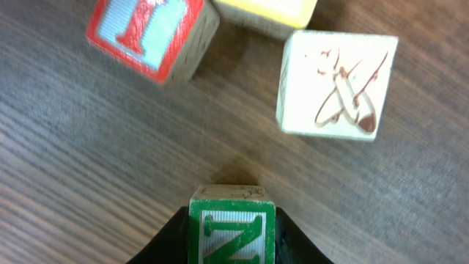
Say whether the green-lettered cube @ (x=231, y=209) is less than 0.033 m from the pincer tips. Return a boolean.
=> true
